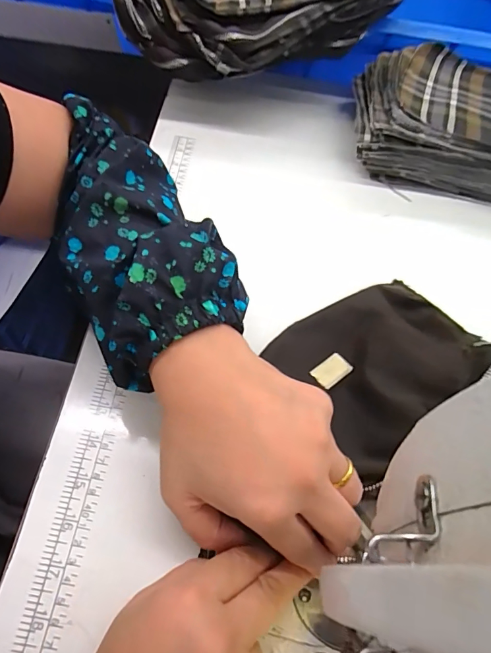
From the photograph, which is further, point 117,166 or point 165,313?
point 117,166

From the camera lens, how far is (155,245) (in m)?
0.215

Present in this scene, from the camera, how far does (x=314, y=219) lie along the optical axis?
46.8 centimetres

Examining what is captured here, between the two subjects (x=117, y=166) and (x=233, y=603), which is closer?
(x=233, y=603)

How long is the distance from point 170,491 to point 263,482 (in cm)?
5.4

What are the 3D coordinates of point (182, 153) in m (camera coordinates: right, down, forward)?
(-0.076, -0.188, 0.443)

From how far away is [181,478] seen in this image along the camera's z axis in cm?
19.3

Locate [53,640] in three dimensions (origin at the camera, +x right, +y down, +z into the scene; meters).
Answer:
(-0.105, 0.171, 0.184)

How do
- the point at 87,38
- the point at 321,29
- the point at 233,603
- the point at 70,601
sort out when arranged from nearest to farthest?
1. the point at 233,603
2. the point at 70,601
3. the point at 321,29
4. the point at 87,38

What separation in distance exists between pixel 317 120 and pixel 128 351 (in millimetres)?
425

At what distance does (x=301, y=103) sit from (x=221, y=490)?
503 millimetres

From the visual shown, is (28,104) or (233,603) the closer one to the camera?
(233,603)

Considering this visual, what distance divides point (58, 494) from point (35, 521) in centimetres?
1.9

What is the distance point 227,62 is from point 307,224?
0.182 metres

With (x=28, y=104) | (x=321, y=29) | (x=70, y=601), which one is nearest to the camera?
(x=70, y=601)

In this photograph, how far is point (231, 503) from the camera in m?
0.183

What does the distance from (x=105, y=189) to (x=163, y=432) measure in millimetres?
162

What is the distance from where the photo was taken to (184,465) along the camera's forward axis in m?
0.192

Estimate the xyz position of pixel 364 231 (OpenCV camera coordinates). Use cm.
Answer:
(12.4, -10.0, 45.6)

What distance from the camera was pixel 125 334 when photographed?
20.4 cm

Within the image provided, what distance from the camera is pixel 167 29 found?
42.3cm

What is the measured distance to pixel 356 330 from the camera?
12.50 inches

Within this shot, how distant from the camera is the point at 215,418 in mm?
193
